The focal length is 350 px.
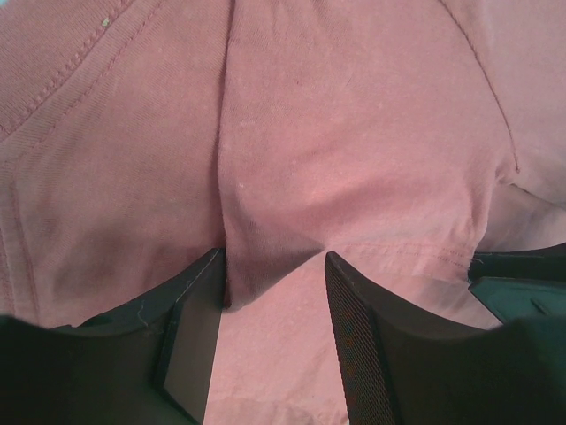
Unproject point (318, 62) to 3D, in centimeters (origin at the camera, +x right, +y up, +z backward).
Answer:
(1.8, 6.3, -14.2)

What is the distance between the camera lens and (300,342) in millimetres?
225

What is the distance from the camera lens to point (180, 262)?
0.517 feet

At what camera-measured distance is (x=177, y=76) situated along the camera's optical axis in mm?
122

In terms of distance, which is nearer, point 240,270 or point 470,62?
point 240,270

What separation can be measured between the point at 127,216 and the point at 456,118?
0.18 m

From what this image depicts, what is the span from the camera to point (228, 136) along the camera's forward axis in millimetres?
137

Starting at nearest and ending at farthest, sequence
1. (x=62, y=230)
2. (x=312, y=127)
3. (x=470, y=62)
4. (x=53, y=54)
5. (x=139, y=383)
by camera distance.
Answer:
(x=139, y=383), (x=53, y=54), (x=62, y=230), (x=312, y=127), (x=470, y=62)

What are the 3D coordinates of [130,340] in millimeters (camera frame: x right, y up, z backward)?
(-23, -20, -55)

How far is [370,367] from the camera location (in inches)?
2.87

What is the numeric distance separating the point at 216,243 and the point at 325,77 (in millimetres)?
88

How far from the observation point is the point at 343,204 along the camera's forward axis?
0.17 metres

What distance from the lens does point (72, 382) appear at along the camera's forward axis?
0.04 m

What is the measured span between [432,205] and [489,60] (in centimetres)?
8.3

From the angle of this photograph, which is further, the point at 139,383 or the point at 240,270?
the point at 240,270

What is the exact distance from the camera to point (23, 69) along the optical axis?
102 millimetres

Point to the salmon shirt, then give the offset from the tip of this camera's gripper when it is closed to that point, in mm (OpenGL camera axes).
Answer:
(354,133), offset (38, 57, -14)

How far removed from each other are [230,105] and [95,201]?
6.2cm
